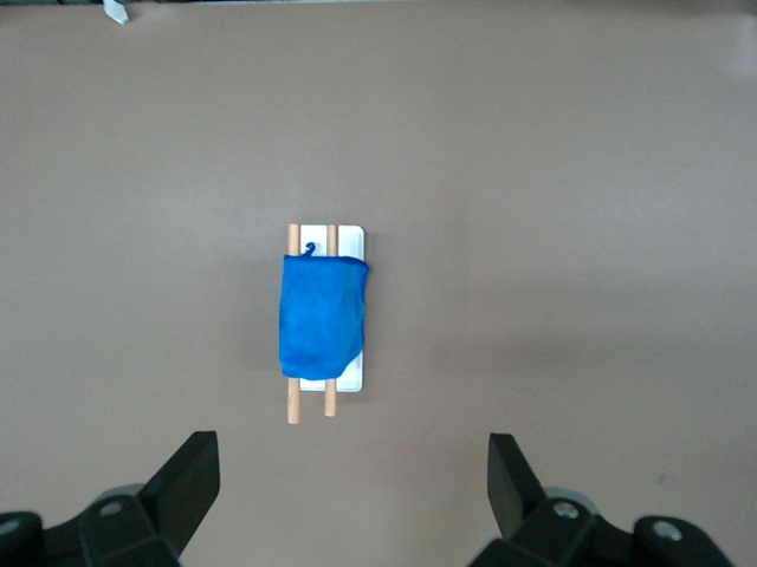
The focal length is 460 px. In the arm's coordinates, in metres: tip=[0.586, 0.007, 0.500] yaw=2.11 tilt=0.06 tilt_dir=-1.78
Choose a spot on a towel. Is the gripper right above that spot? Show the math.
Towel: at (318, 315)
Spot straight below the gripper: (390, 313)
Offset right in the picture ≈ -0.081 m
Offset up in the picture ≈ 0.012 m
Picture right, in the arm's axes = (cos(yaw), sin(yaw)) = (cos(2.11), sin(2.11)) = (-0.513, 0.858)
Picture up, in the arm's axes = (-sin(yaw), cos(yaw)) = (-0.858, -0.513)
Move = offset right × picture right + offset up × picture up = -0.081 × (-0.513, 0.858) + 0.012 × (-0.858, -0.513) = (0.031, -0.076) m
Goal = tip + move = (0.586, 0.007) + (0.031, -0.076) = (0.617, -0.069) m
Length of the move = √(0.031² + (-0.076)²) = 0.082 m
Lined up (within 0.02 m)? 0.082 ≥ 0.02, so no
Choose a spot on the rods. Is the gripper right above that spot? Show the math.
Rods: at (295, 408)
Spot straight below the gripper: (390, 313)
Offset right in the picture ≈ -0.114 m
Offset up in the picture ≈ -0.101 m
Picture right, in the arm's axes = (cos(yaw), sin(yaw)) = (cos(2.11), sin(2.11)) = (-0.513, 0.858)
Picture up, in the arm's axes = (-sin(yaw), cos(yaw)) = (-0.858, -0.513)
Move = offset right × picture right + offset up × picture up = -0.114 × (-0.513, 0.858) + (-0.101) × (-0.858, -0.513) = (0.145, -0.046) m
Goal = tip + move = (0.586, 0.007) + (0.145, -0.046) = (0.731, -0.039) m
Length of the move = √(0.145² + (-0.046)²) = 0.152 m
Lined up (within 0.02 m)? 0.152 ≥ 0.02, so no
